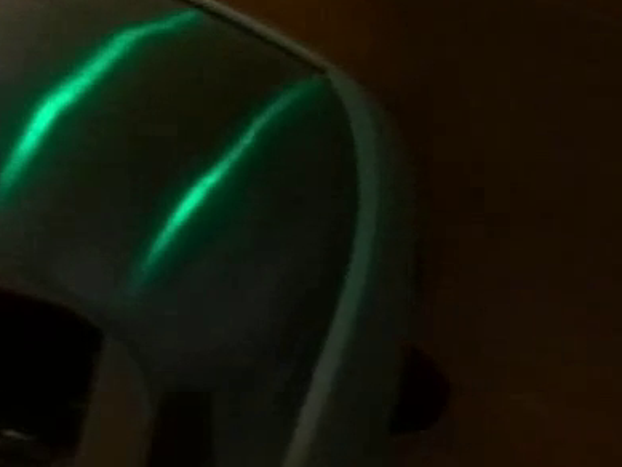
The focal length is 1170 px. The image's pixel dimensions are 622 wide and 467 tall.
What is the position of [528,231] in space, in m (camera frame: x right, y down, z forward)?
(0.069, -0.001, 0.375)

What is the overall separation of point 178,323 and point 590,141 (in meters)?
0.200

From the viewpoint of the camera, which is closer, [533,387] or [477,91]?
[477,91]

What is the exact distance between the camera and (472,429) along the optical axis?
0.395m

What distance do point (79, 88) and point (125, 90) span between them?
0.036 feet

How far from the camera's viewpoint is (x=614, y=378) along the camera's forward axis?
1.272ft

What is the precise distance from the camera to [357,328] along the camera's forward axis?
0.236 meters

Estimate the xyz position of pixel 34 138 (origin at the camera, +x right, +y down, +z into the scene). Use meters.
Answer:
(-0.050, -0.017, 0.213)

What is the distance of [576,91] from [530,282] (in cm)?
6.3

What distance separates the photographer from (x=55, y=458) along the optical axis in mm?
223

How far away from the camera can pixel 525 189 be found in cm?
37.2

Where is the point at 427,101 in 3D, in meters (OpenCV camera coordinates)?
(0.036, -0.041, 0.366)

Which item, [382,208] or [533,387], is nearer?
[382,208]

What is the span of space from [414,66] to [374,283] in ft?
0.425

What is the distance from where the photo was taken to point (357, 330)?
23.6cm

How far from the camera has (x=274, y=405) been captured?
0.216 meters

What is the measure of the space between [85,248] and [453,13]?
18.9cm

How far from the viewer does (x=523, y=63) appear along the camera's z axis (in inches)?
14.23

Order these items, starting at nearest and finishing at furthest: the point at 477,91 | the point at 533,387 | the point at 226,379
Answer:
the point at 226,379
the point at 477,91
the point at 533,387

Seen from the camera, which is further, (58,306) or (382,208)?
(382,208)

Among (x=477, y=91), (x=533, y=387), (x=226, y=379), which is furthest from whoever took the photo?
(x=533, y=387)

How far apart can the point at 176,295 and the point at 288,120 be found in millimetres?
74

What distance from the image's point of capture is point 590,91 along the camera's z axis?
1.189 feet
